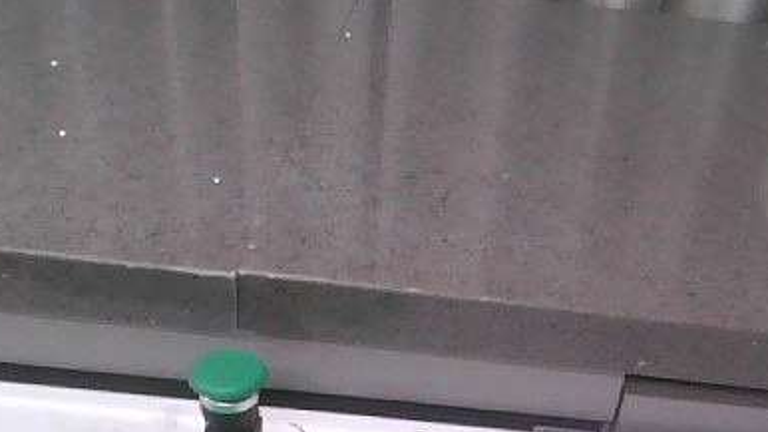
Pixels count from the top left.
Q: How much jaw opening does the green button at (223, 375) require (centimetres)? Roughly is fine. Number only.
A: 4
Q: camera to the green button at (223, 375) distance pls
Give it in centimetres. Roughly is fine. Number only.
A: 49
